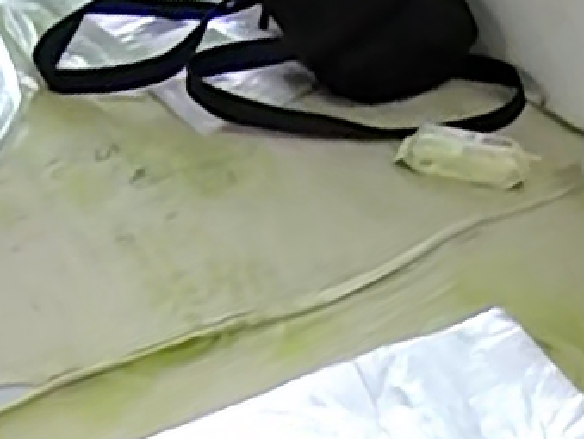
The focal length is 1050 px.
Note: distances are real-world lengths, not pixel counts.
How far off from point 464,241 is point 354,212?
7.7 centimetres

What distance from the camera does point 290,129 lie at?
814 mm

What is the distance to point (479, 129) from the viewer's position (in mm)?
801

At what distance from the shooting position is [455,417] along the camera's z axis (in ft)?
1.858

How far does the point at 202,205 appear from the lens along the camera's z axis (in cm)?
73.1

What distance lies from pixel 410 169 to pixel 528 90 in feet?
0.516

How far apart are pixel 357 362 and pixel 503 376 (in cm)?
8.4

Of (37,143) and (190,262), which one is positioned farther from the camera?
(37,143)

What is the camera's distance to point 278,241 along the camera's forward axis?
2.278 feet

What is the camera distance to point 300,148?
79.5 centimetres

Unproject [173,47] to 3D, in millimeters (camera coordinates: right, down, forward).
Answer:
(-97, -140, 851)

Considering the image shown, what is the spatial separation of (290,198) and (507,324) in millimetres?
188

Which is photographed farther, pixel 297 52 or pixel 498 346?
pixel 297 52

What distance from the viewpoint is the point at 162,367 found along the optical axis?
0.604 metres

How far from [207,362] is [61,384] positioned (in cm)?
8.3

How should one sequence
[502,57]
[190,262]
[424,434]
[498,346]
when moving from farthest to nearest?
[502,57] → [190,262] → [498,346] → [424,434]

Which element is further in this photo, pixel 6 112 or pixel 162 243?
pixel 6 112

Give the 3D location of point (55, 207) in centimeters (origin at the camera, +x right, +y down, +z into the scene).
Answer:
(-16.3, -0.8, 72.5)

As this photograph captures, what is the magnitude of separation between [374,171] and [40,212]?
24.1 cm

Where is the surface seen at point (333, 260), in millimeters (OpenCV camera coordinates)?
(27, 26, 676)

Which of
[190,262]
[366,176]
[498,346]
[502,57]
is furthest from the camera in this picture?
[502,57]

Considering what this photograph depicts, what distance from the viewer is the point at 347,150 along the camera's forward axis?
79.3cm

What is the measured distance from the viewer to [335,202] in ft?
2.394
